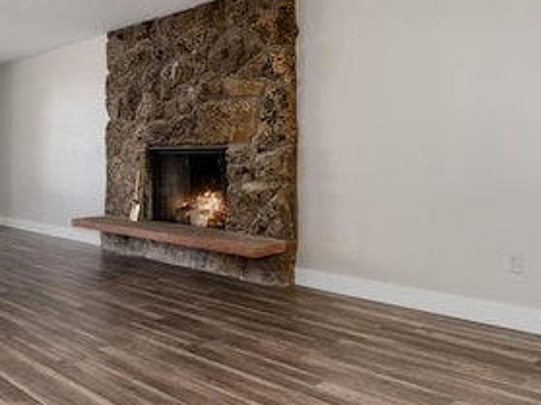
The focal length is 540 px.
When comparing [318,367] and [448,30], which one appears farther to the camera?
[448,30]

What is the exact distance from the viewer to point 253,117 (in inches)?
180

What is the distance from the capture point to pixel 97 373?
8.23ft

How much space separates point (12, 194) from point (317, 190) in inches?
198

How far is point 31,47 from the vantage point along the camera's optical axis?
6.27m

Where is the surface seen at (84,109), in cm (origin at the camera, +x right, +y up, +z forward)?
(-228, 114, 618)

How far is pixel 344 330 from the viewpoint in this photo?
3.42 m

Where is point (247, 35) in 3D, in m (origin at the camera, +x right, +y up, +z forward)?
(-0.23, 1.42, 4.55)

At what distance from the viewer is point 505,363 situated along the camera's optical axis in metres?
3.06

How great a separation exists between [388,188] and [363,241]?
0.43 metres

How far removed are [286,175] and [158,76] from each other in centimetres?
186

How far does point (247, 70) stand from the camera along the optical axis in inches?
180

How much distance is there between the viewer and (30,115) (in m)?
6.94

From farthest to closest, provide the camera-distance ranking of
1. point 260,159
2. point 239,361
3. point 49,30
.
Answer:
point 49,30, point 260,159, point 239,361

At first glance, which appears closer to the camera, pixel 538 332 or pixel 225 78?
pixel 538 332

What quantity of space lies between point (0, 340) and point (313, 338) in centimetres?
177

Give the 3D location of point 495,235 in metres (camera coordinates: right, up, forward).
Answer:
(1.31, -0.18, 3.69)

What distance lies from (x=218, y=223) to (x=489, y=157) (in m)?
2.30

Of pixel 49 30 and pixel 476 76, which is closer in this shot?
pixel 476 76

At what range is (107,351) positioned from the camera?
9.13 ft

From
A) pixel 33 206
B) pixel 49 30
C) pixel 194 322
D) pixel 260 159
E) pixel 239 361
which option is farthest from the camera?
pixel 33 206

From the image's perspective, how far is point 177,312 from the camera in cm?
358

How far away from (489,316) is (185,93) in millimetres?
3050
